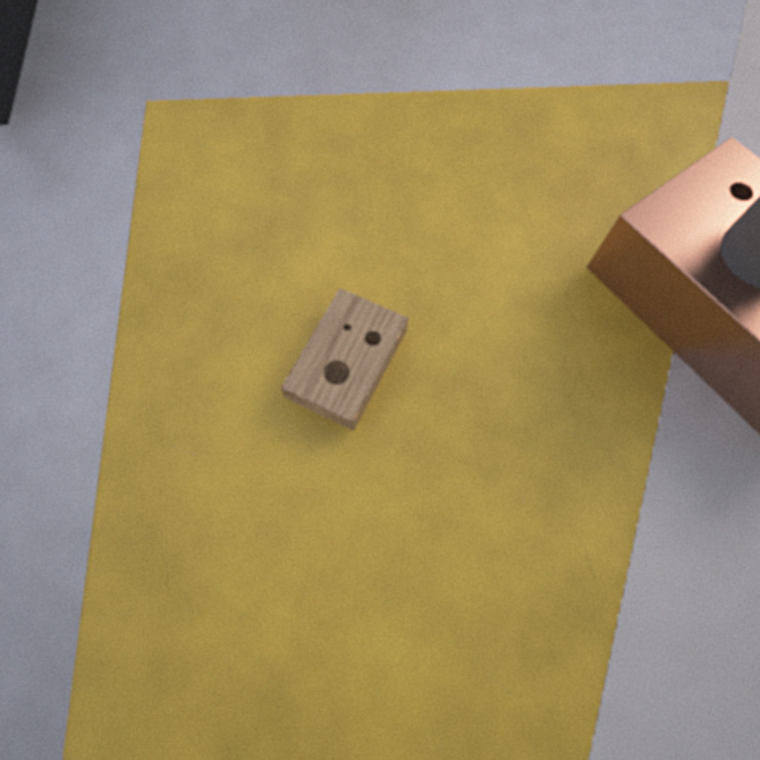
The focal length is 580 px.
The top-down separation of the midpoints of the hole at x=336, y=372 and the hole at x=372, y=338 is 3 cm.
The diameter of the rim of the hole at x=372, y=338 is 1 cm.
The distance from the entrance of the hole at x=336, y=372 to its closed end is 1 cm.
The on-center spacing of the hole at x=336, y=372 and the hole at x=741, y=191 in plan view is 22 cm.
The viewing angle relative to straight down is 22°.
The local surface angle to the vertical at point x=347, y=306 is 90°.
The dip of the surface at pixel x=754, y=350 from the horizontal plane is 90°.
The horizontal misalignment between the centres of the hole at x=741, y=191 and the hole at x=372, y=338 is 20 cm.
